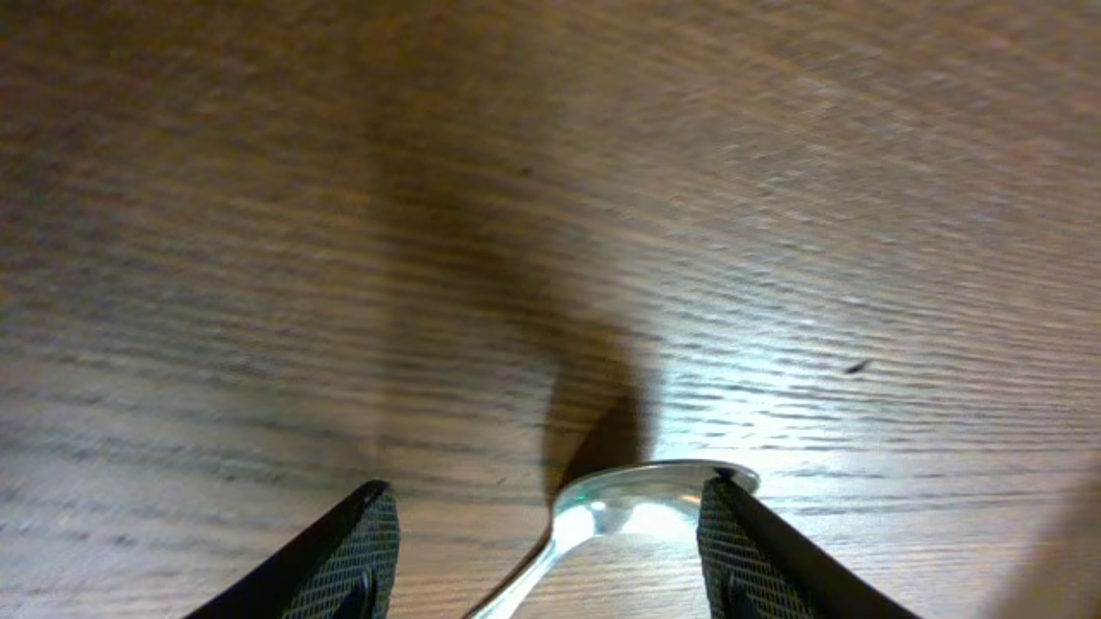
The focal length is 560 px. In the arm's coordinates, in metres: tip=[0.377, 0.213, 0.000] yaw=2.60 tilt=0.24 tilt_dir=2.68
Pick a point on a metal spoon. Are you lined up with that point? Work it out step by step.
Metal spoon: at (632, 499)
Where the gripper would land: (533, 467)
Gap right in the picture ≈ 0.020 m
Gap up in the picture ≈ -0.011 m
Picture right, in the arm's axes = (cos(yaw), sin(yaw)) = (cos(2.60), sin(2.60)) = (-0.857, 0.516)
Picture up, in the arm's axes = (-sin(yaw), cos(yaw)) = (-0.516, -0.857)
Move = gap right × picture right + gap up × picture up = 0.020 × (-0.857, 0.516) + (-0.011) × (-0.516, -0.857) = (-0.011, 0.020) m
Goal = tip + move = (0.377, 0.213) + (-0.011, 0.020) = (0.366, 0.233) m
Length of the move = √((-0.011)² + 0.020²) = 0.023 m
Lined up (within 0.02 m)? 0.023 ≥ 0.02, so no
